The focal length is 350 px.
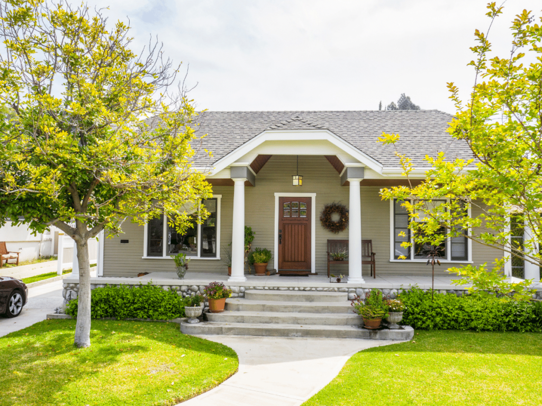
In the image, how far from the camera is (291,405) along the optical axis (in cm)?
400

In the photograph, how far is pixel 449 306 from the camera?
7.05 m

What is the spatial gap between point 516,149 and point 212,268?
841 centimetres

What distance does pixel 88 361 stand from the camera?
16.5 ft

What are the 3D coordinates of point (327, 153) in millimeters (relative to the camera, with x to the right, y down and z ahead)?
(1331, -1168, 8281)

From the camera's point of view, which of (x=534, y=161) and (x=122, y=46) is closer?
(x=534, y=161)

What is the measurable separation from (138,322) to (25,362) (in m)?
2.54

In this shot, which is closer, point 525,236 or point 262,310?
point 262,310

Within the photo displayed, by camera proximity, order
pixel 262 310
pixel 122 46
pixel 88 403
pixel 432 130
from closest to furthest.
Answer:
1. pixel 88 403
2. pixel 122 46
3. pixel 262 310
4. pixel 432 130

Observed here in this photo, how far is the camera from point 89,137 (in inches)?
203

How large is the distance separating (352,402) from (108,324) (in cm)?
519

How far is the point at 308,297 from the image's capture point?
25.6 feet

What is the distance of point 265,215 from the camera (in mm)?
10070

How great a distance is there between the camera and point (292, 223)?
10.1m

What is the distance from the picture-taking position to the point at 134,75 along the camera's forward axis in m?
5.52

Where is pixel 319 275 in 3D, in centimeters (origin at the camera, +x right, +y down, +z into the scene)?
(133, 200, 966)

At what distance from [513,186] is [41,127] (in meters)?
4.97

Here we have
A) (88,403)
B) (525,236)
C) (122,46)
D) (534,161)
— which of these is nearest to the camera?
(534,161)

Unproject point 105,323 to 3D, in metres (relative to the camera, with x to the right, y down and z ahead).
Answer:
(-3.37, 2.44, 7.12)

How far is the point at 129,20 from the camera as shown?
17.9 ft

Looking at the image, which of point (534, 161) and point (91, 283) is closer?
point (534, 161)

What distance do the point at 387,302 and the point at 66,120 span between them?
21.0ft

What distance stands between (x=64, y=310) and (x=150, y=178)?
15.1 feet
